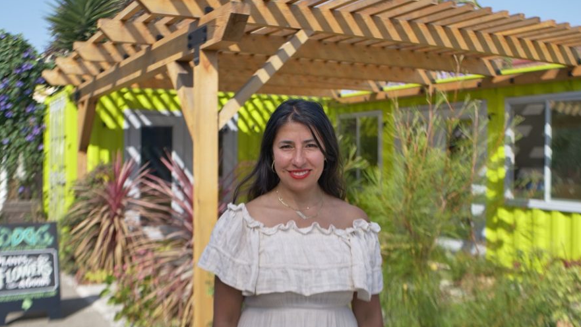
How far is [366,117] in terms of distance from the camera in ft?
29.2

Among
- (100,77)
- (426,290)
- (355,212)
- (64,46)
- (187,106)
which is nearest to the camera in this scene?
(355,212)

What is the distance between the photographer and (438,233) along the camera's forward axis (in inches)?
136

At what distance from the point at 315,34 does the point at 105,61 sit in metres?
2.43

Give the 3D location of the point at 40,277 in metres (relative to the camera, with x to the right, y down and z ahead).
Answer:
(-2.31, 1.05, 5.38)

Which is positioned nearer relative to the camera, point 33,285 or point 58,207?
point 33,285

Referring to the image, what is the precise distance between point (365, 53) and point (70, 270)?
175 inches

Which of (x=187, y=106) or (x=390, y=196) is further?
(x=187, y=106)

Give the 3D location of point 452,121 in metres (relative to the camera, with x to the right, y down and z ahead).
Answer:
(1.02, -0.27, 3.67)

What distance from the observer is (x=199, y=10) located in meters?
4.09

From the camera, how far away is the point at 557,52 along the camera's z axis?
574cm

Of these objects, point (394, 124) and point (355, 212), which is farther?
point (394, 124)

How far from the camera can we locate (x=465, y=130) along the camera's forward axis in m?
3.95

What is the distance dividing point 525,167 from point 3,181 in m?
9.30

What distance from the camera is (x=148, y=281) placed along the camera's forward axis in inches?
201

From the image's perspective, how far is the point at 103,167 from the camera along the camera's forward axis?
754 cm

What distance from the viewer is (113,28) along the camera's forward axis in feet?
15.3

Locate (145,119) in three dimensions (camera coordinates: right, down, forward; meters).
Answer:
(-2.15, -0.64, 8.62)

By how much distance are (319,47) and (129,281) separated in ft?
9.24

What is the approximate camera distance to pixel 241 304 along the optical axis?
1.63 metres

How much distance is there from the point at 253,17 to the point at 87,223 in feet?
12.6

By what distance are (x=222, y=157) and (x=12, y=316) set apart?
4402mm

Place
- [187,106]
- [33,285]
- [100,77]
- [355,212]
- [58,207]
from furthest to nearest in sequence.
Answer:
[58,207] → [100,77] → [33,285] → [187,106] → [355,212]
